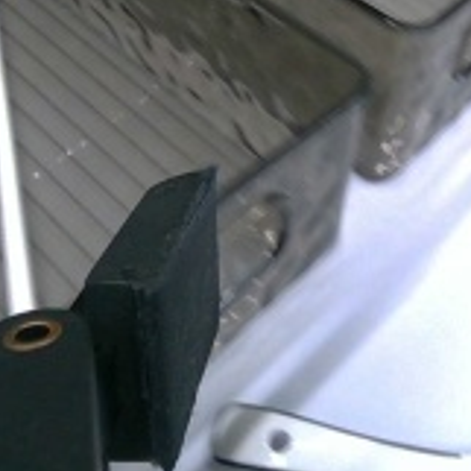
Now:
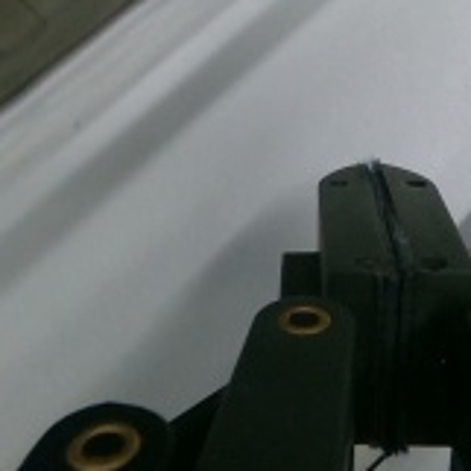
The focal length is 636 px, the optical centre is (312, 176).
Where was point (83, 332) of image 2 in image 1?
out of view
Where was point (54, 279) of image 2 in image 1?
out of view
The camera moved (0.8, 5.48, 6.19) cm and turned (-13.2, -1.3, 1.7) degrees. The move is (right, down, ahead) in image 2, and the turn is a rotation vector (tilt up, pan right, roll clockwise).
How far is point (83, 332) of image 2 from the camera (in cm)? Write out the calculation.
Match in image 1: out of view, so can't triangulate
Depth by eye ≈ 11.7 cm
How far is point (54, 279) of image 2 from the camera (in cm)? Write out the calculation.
Match in image 1: out of view, so can't triangulate
Depth by eye ≈ 12.1 cm
